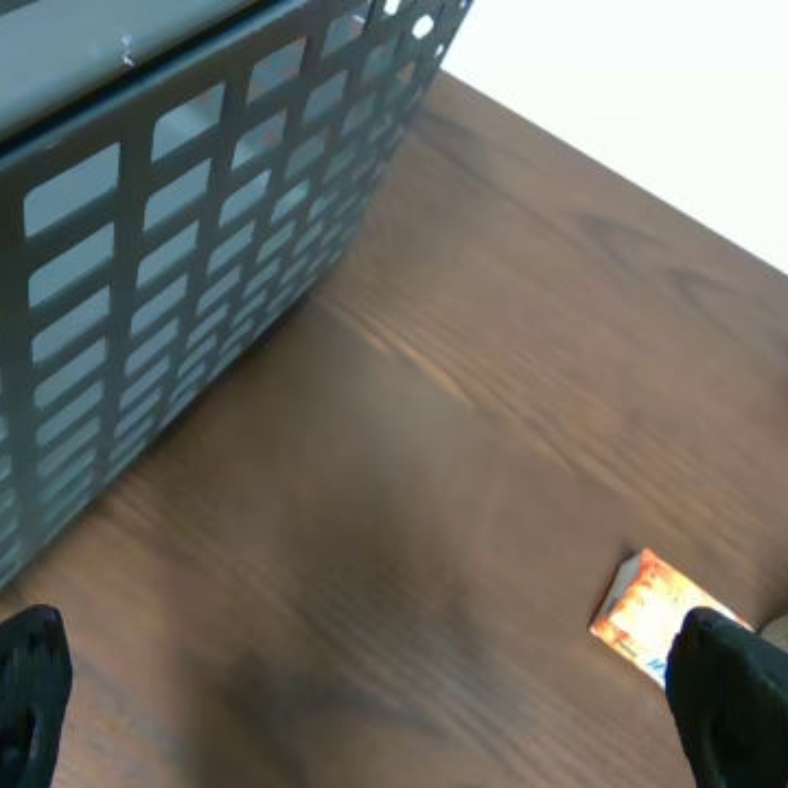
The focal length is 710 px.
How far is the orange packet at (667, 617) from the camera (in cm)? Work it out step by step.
Real size ≈ 5.2 cm
Opposite edges: (634, 662), (693, 583)
Size in pixels = √((693 − 634)² + (662 − 583)²) = 99 px
Depth = focal length × real size / size in pixels = 710 × 5.2 / 99 = 37.3 cm
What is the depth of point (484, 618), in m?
0.368
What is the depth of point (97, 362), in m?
0.206
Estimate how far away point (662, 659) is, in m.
0.359
